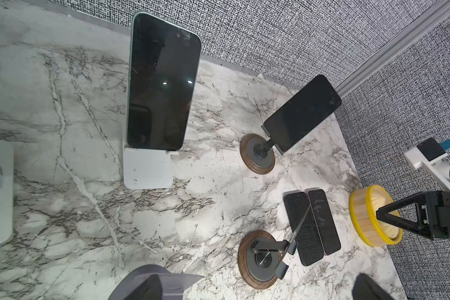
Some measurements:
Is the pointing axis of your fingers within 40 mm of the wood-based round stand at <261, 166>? no
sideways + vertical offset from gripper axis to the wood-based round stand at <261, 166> Move 1.5 cm to the right and 10.0 cm down.
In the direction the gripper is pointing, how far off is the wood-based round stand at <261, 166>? 32.7 cm or so.
